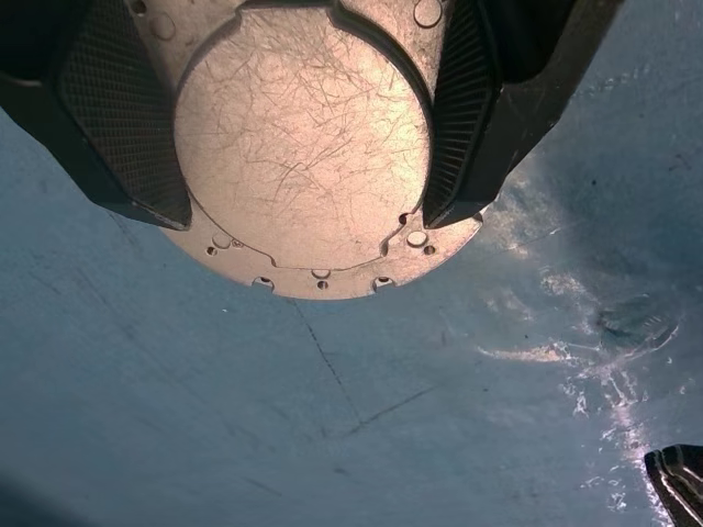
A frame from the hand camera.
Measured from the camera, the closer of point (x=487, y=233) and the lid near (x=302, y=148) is the lid near (x=302, y=148).
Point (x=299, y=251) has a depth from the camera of 0.111m.
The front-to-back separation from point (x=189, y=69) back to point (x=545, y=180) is 0.047m.
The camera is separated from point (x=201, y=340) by 0.194m.
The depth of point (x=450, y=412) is 0.210m.
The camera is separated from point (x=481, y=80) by 0.067m.
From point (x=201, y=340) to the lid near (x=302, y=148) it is 0.132m.
